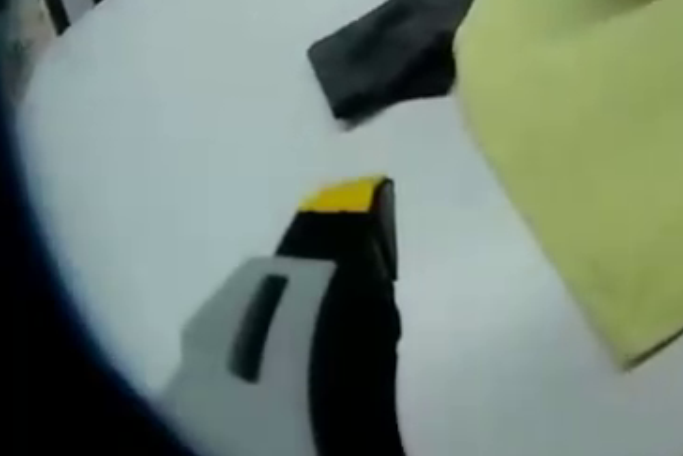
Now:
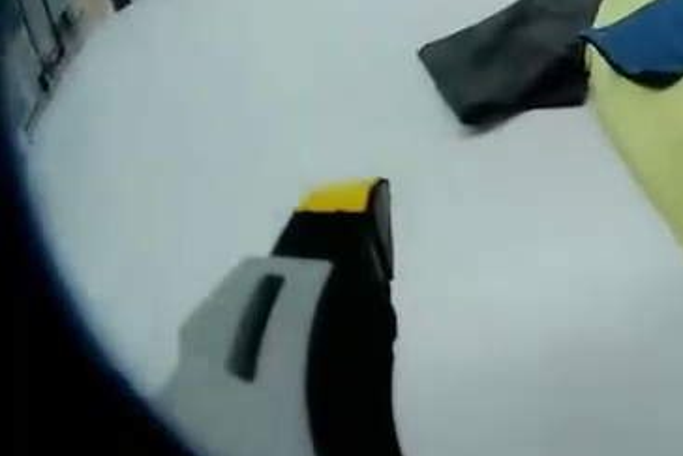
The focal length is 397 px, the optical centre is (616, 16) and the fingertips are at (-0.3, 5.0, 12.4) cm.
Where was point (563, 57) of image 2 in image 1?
[431, 48]
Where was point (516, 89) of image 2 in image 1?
[385, 82]
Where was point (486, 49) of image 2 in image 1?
[363, 45]
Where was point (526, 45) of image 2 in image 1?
[400, 39]
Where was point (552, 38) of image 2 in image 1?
[425, 30]
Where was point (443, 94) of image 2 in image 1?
[324, 91]
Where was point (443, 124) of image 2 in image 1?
[322, 121]
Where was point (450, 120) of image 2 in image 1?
[328, 116]
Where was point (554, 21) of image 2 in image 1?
[430, 12]
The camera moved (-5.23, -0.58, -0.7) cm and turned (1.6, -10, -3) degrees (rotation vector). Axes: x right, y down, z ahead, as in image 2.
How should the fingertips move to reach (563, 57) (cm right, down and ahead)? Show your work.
In image 1: (431, 48)
Lens distortion: too large to triangulate
Depth ≈ 31.2 cm
Right of the camera = (x − centre x) × depth ÷ focal length = (563 − 616) × 31.2 ÷ 397 = -4.2 cm
Down from the camera = (y − centre y) × depth ÷ focal length = (57 − 16) × 31.2 ÷ 397 = 3.2 cm
Offset = (right, down, depth) − fingertips = (-4.2, 3.2, 31.2) − (-0.3, 5.0, 12.4) = (-3.9, -1.8, 18.8) cm
Would closing now pinch that exact spot? no
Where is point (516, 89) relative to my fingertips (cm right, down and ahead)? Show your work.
In image 1: (385, 82)
Lens distortion: too large to triangulate
Depth ≈ 28.5 cm
Right of the camera ≈ -7.4 cm
Down from the camera ≈ 5.4 cm
Offset = (right, down, depth) − fingertips = (-7.4, 5.4, 28.5) − (-0.3, 5.0, 12.4) = (-7.1, 0.4, 16.1) cm
Would closing now pinch that exact spot? no
